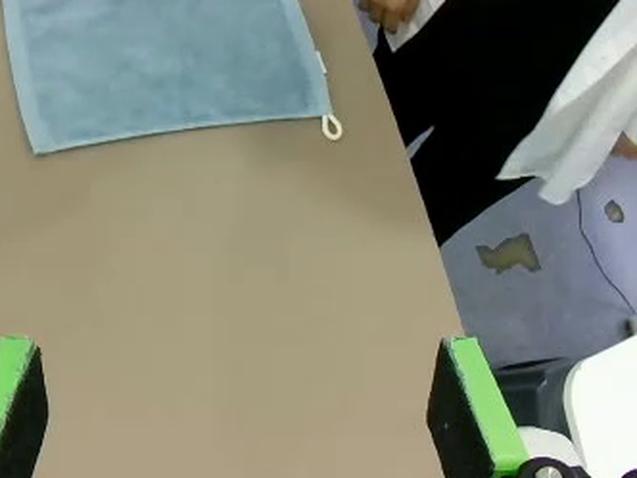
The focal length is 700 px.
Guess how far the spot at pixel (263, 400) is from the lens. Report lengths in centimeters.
66.7 centimeters.
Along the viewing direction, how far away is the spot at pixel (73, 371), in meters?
0.608 meters.
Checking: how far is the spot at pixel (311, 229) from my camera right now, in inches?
29.1 inches.
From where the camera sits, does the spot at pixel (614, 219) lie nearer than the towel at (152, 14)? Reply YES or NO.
NO.
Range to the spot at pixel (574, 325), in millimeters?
1956 millimeters.
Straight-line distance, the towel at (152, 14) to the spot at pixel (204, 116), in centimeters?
14.0 centimeters.
